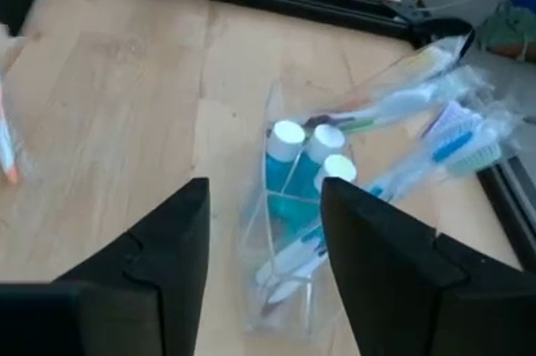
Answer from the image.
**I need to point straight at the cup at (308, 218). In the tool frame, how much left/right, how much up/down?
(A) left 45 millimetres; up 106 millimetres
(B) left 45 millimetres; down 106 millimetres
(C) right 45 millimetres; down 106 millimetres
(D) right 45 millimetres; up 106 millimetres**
C

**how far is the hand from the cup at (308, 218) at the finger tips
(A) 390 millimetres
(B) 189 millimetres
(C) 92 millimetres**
B

